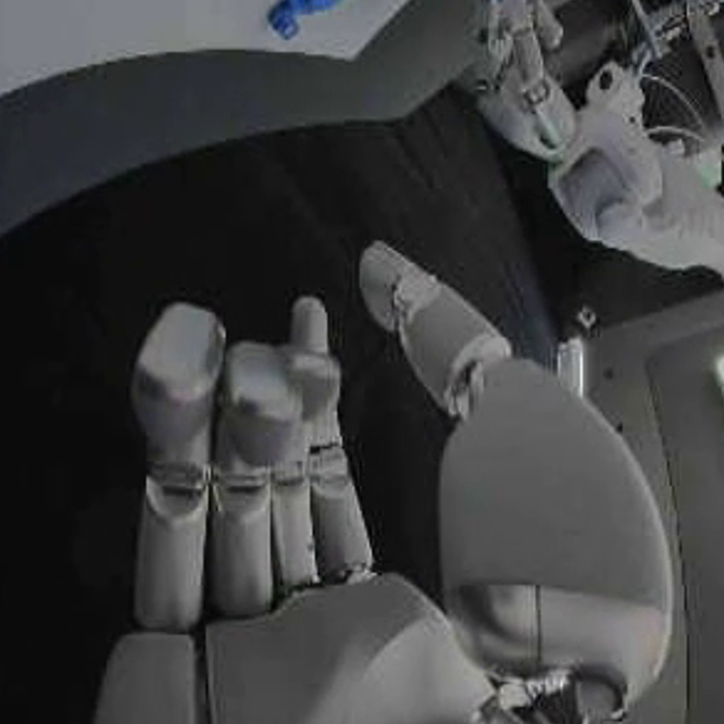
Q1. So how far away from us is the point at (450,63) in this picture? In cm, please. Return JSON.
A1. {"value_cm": 55.4}

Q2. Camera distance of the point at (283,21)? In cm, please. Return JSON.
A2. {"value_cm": 21.0}

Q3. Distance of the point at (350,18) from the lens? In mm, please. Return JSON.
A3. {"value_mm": 277}

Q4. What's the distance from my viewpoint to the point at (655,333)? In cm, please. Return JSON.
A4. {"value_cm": 208.2}

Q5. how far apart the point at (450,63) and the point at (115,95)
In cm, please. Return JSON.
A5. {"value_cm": 60.7}

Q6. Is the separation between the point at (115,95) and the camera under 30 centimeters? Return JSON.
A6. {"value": true}

